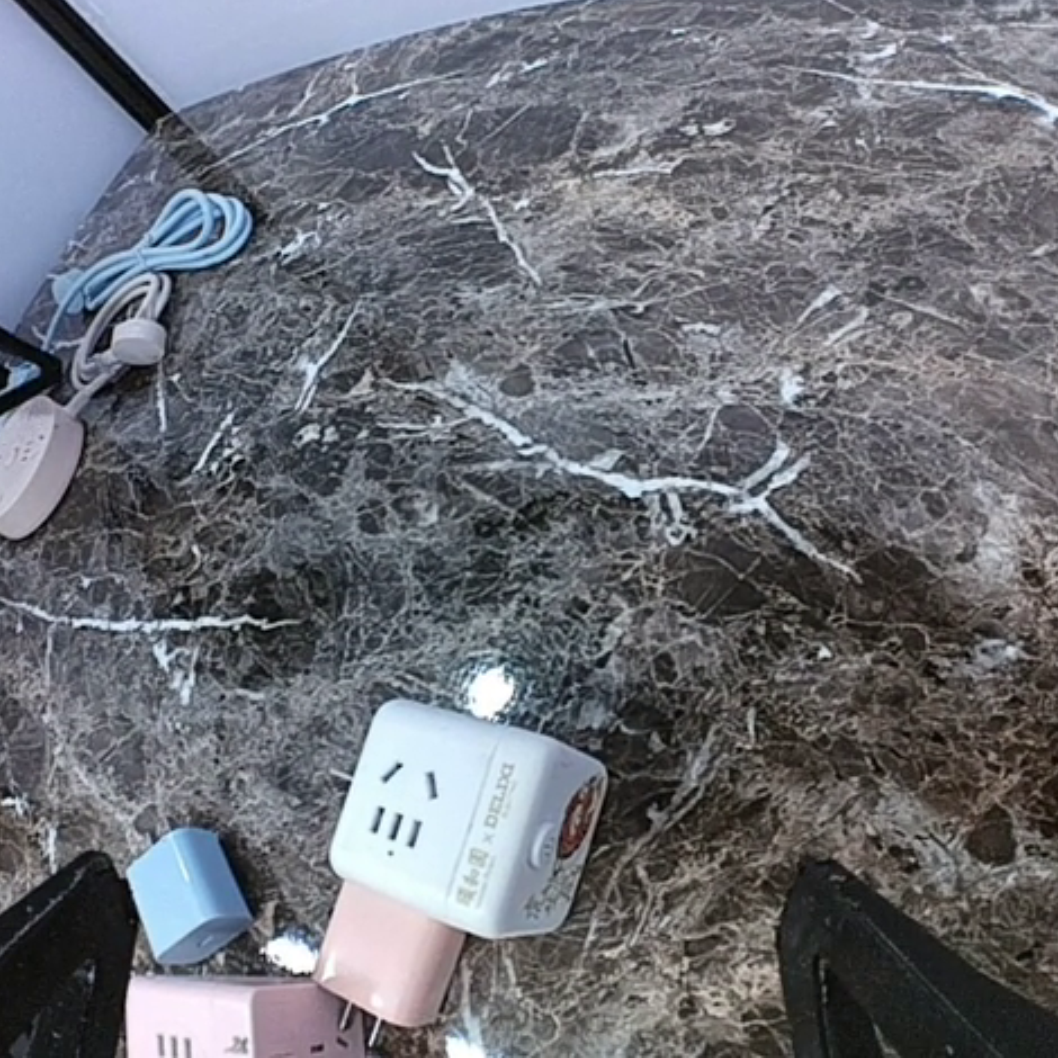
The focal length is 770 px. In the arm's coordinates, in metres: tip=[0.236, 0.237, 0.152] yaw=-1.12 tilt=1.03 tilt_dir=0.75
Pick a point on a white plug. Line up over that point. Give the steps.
White plug: at (469, 816)
Where the gripper would land: (676, 903)
Gap right in the image ≈ -0.041 m
Gap up in the image ≈ 0.026 m
Image right, in the arm's axes = (cos(yaw), sin(yaw)) = (cos(-1.12), sin(-1.12)) = (0.436, -0.900)
Image up, in the arm's axes = (-sin(yaw), cos(yaw)) = (0.900, 0.436)
Move = gap right · image right + gap up · image up = -0.041 · (0.436, -0.900) + 0.026 · (0.900, 0.436) = (0.006, 0.048) m
Goal = tip + move = (0.236, 0.237) + (0.006, 0.048) = (0.242, 0.285) m
Length of the move = √(0.006² + 0.048²) = 0.048 m
Lined up before the move (within 0.02 m)? 0.048 ≥ 0.02, so no
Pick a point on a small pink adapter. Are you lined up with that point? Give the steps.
Small pink adapter: at (178, 1014)
Where the gripper would land: (676, 903)
Gap right in the image ≈ -0.142 m
Gap up in the image ≈ -0.038 m
Image right, in the arm's axes = (cos(yaw), sin(yaw)) = (cos(-1.12), sin(-1.12)) = (0.436, -0.900)
Image up, in the arm's axes = (-sin(yaw), cos(yaw)) = (0.900, 0.436)
Move = gap right · image right + gap up · image up = -0.142 · (0.436, -0.900) + (-0.038) · (0.900, 0.436) = (-0.096, 0.111) m
Goal = tip + move = (0.236, 0.237) + (-0.096, 0.111) = (0.140, 0.348) m
Length of the move = √((-0.096)² + 0.111²) = 0.147 m
Lined up (within 0.02 m)? 0.147 ≥ 0.02, so no
